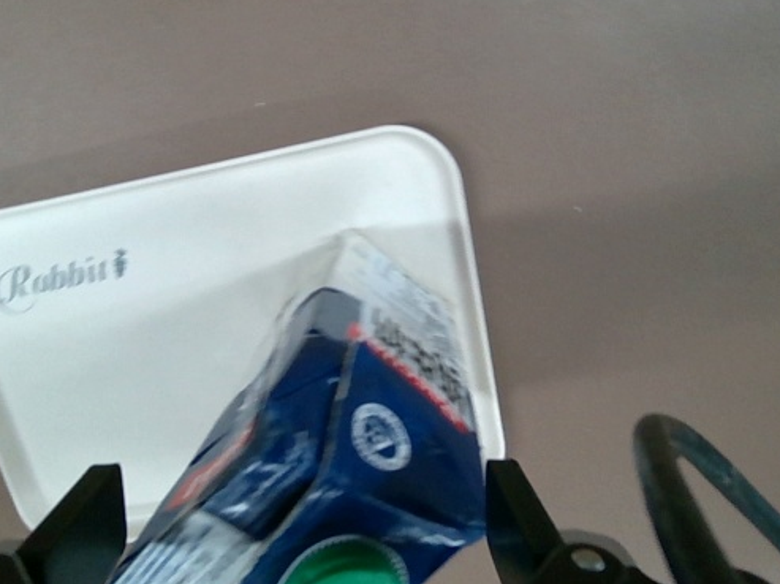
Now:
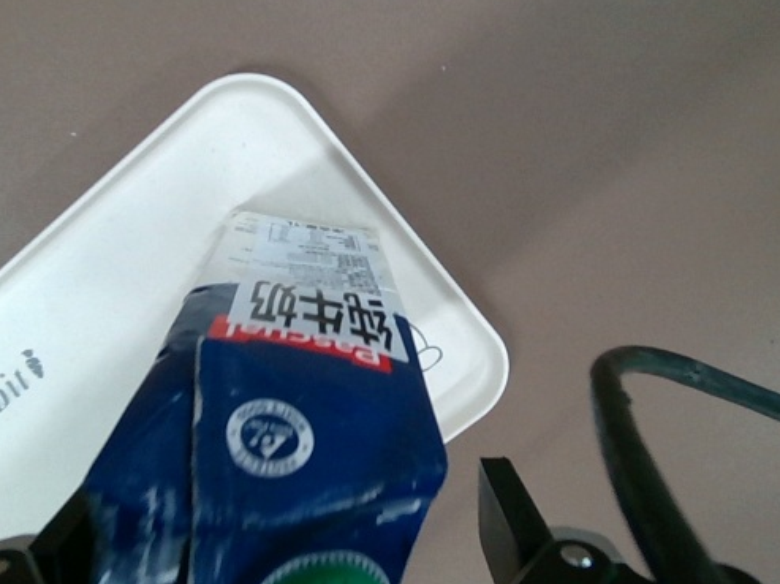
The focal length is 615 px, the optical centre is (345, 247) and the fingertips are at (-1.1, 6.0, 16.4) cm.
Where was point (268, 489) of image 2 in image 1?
[368, 473]
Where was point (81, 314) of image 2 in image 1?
[181, 244]
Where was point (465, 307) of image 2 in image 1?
[490, 403]
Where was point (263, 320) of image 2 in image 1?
[383, 343]
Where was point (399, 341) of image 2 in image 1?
[467, 411]
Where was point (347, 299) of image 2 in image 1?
[436, 357]
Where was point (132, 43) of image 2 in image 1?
[347, 61]
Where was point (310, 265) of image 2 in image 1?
[406, 311]
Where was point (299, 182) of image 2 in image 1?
[413, 235]
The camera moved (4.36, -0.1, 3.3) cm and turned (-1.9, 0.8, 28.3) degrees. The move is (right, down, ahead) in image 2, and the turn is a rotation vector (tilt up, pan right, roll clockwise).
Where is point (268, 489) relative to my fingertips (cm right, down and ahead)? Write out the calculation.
Match in image 1: (368, 473)
Lens distortion: small
Without the rotation = (368, 473) rotated by (1.9, -0.8, -28.3) degrees = (458, 415)
Parallax in x = 458 − 268 = 190 px
Pixels from centre = 458 − 345 = 113 px
Depth = (focal length × move right − pixels from centre × move ahead) ÷ parallax = (615 × 4.36 − 113 × 3.3) ÷ 190 = (2681.4 − 372.9) ÷ 190 = 2308.5 ÷ 190 = 12.2 cm
Right of the camera = (x − centre x) × depth ÷ focal length = (268 − 345) × 12.2 ÷ 615 = -1.5 cm
Down from the camera = (y − centre y) × depth ÷ focal length = (489 − 247) × 12.2 ÷ 615 = 4.8 cm
Offset = (right, down, depth) − fingertips = (-1.5, 4.8, 12.2) − (-1.1, 6.0, 16.4) = (-0.4, -1.2, -4.2) cm
Would closing now pinch that exact spot? maybe
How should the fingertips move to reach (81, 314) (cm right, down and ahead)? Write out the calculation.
Match in image 1: (181, 244)
Lens distortion: small
Without the rotation = (181, 244) rotated by (1.9, -0.8, -28.3) degrees = (186, 305)
Parallax in x = 186 − 81 = 105 px
Pixels from centre = 186 − 345 = -159 px
Depth = (focal length × move right − pixels from centre × move ahead) ÷ parallax = (615 × 4.36 − (-159) × 3.3) ÷ 105 = (2681.4 − (-524.7)) ÷ 105 = 3206.1 ÷ 105 = 30.5 cm
Right of the camera = (x − centre x) × depth ÷ focal length = (81 − 345) × 30.5 ÷ 615 = -13.1 cm
Down from the camera = (y − centre y) × depth ÷ focal length = (314 − 247) × 30.5 ÷ 615 = 3.3 cm
Offset = (right, down, depth) − fingertips = (-13.1, 3.3, 30.5) − (-1.1, 6.0, 16.4) = (-12.0, -2.7, 14.1) cm
Would closing now pinch that exact spot? no
